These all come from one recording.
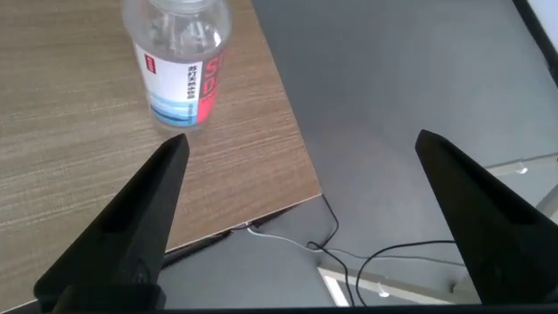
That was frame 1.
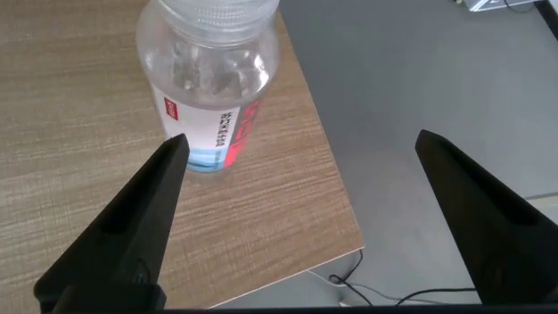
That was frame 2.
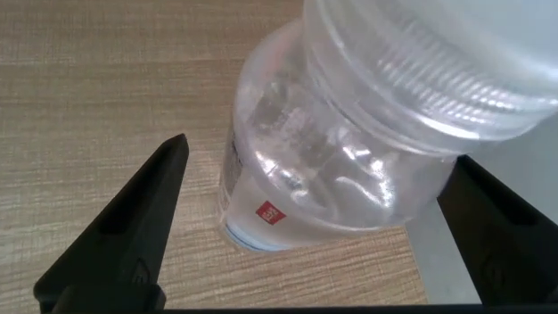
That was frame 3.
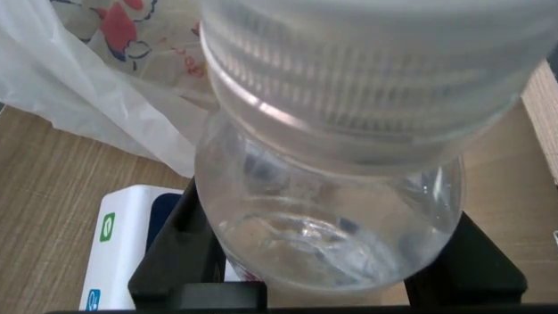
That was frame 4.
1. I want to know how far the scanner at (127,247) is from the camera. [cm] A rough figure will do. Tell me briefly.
Close to 18 cm.
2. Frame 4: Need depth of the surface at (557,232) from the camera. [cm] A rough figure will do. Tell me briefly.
The depth is 31 cm.
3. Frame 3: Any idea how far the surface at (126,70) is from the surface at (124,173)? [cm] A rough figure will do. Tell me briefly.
About 9 cm.
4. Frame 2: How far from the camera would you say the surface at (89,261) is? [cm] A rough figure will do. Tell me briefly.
7 cm or so.
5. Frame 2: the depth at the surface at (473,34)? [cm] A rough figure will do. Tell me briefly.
164 cm.
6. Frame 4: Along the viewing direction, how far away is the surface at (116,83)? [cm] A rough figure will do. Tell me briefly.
Its depth is about 19 cm.
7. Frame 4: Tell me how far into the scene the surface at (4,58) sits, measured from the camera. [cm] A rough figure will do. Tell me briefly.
The depth is 17 cm.
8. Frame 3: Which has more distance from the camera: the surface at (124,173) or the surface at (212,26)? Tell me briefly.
The surface at (212,26), I'd say.
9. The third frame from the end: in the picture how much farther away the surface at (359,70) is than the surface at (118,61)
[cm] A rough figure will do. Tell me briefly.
105 cm farther.
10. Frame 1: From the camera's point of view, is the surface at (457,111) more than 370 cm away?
no
